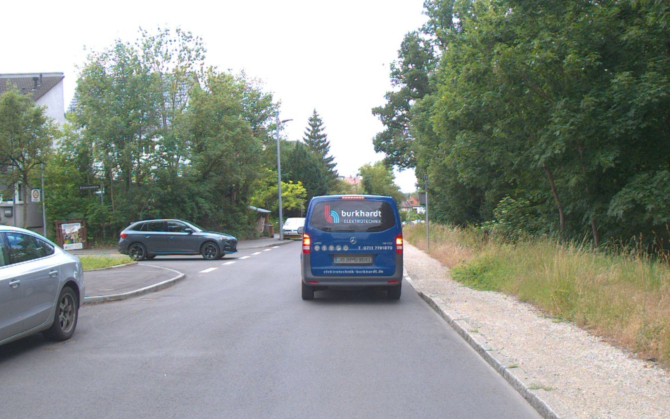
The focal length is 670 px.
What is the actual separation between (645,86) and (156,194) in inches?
951

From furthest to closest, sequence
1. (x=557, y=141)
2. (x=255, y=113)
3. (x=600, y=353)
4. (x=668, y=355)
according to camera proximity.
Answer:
(x=255, y=113), (x=557, y=141), (x=600, y=353), (x=668, y=355)

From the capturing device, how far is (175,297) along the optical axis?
13124 mm

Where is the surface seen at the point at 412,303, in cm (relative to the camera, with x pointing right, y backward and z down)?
(139, -1185, 159)

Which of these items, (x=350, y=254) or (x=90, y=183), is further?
(x=90, y=183)

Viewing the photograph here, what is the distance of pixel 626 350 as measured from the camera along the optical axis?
275 inches

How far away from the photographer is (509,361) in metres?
6.54

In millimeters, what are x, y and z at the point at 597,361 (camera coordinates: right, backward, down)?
(2567, -6505, 1419)

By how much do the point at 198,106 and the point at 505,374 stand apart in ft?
112

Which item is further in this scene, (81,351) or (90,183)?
(90,183)

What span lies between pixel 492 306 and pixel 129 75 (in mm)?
26295

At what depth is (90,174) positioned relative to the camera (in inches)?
1311

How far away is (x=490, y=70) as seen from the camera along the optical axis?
2001 centimetres

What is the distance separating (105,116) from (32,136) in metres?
11.6

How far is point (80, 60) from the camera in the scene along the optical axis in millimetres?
33424

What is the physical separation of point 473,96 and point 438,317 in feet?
41.8

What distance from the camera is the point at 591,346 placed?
7253 millimetres

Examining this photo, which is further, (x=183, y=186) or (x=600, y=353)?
(x=183, y=186)

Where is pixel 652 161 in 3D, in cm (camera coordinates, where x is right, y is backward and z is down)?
(828, -1735, -120)

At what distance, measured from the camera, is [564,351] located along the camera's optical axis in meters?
6.96

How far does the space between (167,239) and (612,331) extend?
18842mm

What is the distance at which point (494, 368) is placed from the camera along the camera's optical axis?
656cm

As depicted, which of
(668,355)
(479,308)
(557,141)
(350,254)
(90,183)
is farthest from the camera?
(90,183)
